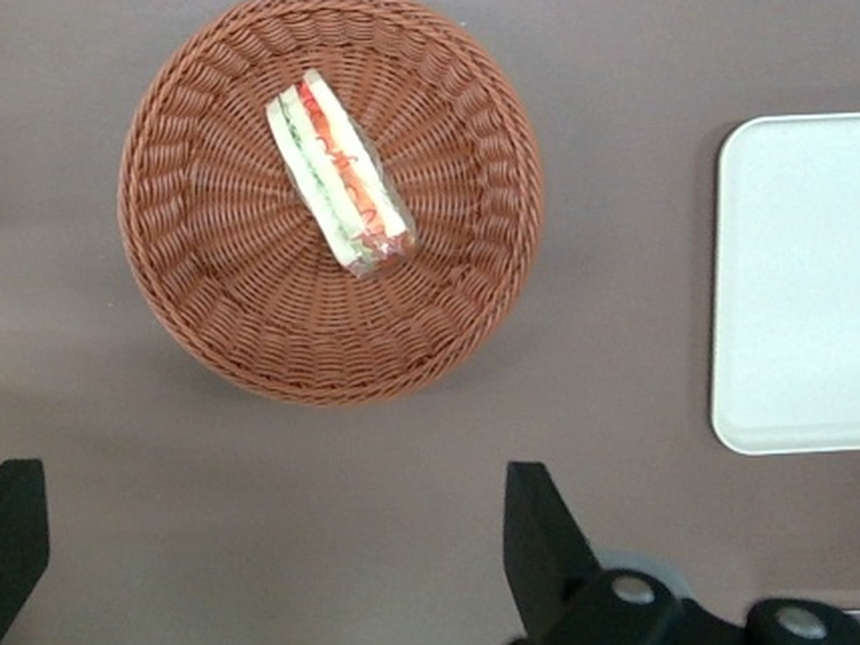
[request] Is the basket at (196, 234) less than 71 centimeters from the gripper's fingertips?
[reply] Yes
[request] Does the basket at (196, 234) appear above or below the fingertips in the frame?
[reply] Above
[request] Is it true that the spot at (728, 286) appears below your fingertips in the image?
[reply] No
